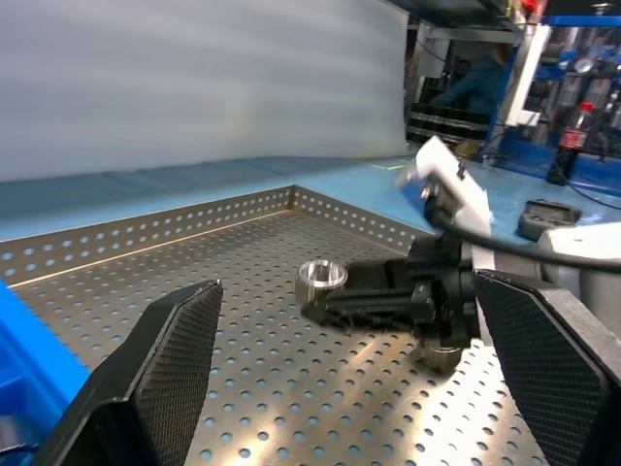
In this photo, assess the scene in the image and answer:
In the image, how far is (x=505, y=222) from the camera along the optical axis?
2.334 ft

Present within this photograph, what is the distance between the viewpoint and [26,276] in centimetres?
31.8

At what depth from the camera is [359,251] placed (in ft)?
1.587

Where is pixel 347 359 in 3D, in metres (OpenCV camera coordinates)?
(0.028, 0.094, 0.292)

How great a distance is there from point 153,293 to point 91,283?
0.055 metres

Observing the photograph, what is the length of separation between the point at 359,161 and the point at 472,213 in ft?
2.789

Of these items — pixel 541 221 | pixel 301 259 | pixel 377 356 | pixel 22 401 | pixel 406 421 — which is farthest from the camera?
pixel 541 221

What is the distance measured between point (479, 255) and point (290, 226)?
0.342 metres

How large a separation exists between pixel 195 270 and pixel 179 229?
0.249 ft

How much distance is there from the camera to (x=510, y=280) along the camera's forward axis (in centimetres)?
8.7

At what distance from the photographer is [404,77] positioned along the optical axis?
45.30 inches

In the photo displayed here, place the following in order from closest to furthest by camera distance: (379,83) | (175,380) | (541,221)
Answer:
(175,380) → (541,221) → (379,83)

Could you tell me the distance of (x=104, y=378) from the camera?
65 mm

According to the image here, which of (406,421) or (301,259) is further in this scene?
(301,259)

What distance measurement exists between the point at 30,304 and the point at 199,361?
283mm

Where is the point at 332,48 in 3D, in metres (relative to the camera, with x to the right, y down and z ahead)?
(0.048, -0.443, 0.886)

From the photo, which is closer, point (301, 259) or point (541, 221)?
point (301, 259)

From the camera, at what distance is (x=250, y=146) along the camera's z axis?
2.702 feet

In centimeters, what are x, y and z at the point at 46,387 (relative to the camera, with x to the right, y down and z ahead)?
(-11.9, 6.8, 16.9)

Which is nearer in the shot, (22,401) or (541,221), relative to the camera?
(22,401)

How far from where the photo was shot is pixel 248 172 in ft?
2.434

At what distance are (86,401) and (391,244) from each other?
46.7cm

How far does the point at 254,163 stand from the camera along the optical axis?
810 millimetres
